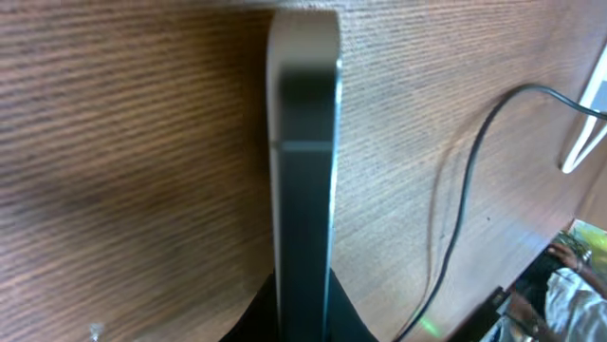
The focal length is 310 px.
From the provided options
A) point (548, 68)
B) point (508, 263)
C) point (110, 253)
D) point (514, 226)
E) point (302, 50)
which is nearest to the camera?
point (302, 50)

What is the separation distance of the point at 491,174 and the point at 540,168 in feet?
0.45

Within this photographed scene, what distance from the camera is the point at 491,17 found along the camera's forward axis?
155mm

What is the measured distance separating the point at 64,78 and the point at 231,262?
0.256 ft

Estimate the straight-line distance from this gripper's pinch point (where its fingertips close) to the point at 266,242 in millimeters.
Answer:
31

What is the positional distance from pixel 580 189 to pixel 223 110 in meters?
0.75

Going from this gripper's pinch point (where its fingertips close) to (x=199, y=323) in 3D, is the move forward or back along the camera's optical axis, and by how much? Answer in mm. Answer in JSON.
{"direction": "forward", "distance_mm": 24}

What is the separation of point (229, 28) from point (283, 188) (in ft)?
0.17

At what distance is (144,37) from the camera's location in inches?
2.77

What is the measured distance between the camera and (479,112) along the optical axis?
18.9 cm

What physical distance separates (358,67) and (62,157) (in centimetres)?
9.5

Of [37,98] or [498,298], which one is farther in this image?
[498,298]

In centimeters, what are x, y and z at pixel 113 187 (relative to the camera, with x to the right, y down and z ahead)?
(-5.0, 0.4, 8.0)

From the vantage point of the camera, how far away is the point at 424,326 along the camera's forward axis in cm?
31.9

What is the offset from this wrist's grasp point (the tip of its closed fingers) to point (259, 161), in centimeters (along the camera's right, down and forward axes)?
(-1.4, -3.7, 0.9)

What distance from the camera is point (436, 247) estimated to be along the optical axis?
0.798ft

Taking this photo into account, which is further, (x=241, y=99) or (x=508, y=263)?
(x=508, y=263)

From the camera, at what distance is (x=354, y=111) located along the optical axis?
0.12 metres

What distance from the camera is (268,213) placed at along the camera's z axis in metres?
0.12

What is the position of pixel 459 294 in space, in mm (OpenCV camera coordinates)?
(179, 141, 351)

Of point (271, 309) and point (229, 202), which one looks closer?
point (271, 309)

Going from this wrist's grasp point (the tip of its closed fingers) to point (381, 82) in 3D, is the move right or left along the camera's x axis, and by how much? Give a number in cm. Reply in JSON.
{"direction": "right", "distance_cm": 3.3}

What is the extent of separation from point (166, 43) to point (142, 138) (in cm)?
2.4

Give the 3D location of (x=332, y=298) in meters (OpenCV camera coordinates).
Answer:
(0.006, 0.029, 0.070)

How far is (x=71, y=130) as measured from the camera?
0.230 ft

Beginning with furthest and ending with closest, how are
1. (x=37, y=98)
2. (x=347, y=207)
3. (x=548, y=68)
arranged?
(x=548, y=68)
(x=347, y=207)
(x=37, y=98)

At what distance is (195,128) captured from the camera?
86 millimetres
